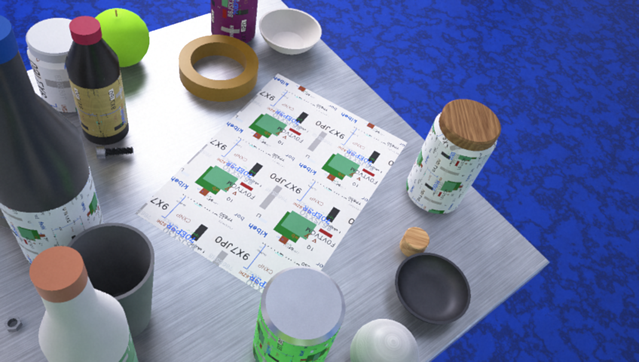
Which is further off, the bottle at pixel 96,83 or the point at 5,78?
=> the bottle at pixel 96,83
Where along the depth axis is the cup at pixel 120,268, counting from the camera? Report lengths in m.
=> 0.542 metres
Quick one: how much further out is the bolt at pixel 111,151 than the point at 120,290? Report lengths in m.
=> 0.097 metres
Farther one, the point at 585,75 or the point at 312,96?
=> the point at 585,75
